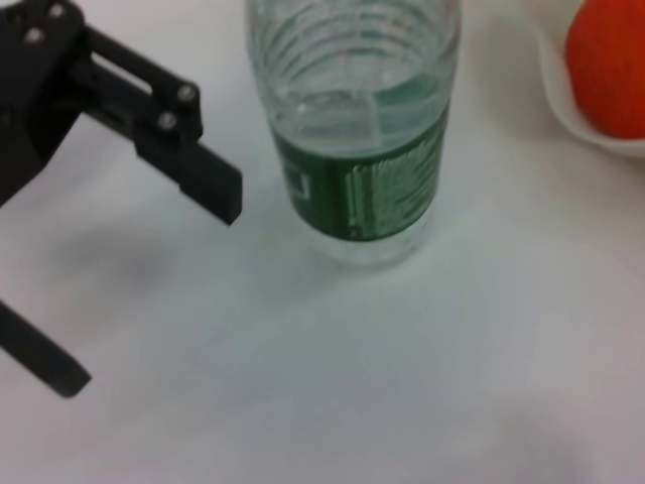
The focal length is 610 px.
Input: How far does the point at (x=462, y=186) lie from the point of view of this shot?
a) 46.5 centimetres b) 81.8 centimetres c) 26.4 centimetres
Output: c
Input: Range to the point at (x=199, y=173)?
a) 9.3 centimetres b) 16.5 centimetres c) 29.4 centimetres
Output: b
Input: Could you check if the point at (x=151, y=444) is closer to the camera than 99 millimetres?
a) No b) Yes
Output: a
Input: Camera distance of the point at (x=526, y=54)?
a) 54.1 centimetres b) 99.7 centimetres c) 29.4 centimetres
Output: c
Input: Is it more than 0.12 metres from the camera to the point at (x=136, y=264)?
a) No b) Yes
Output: b
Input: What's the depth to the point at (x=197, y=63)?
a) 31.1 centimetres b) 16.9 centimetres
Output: a
